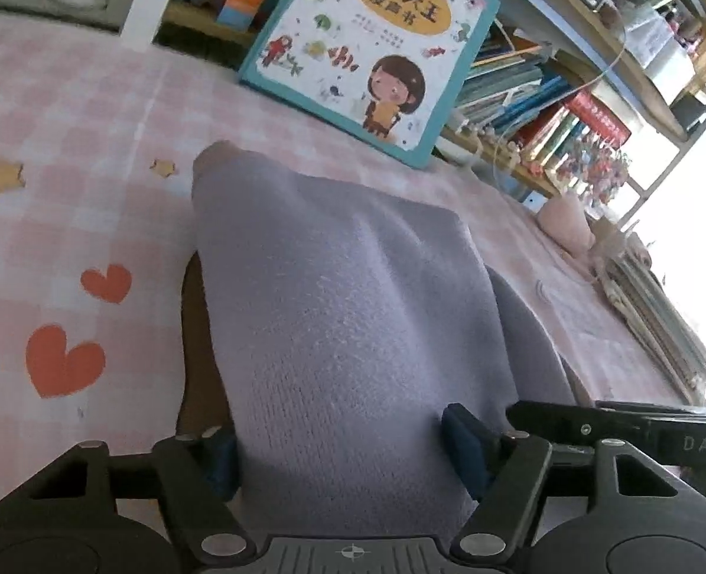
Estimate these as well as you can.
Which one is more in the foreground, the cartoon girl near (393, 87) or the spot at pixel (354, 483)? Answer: spot at pixel (354, 483)
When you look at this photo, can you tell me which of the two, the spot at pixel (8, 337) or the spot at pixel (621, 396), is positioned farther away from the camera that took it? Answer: spot at pixel (621, 396)
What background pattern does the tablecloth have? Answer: Pink and white checks
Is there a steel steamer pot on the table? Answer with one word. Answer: No
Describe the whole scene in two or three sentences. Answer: A greyish-lilac piece of fabric lies on a table in front of a dark gripper. The table has a pale pink cover, and a teal-edged illustrated book sits behind the fabric. Shelves crowded with books and small items stand in the background.
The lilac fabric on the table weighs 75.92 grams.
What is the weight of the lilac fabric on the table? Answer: The lilac fabric weighs 75.92 grams.
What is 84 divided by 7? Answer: Twelve
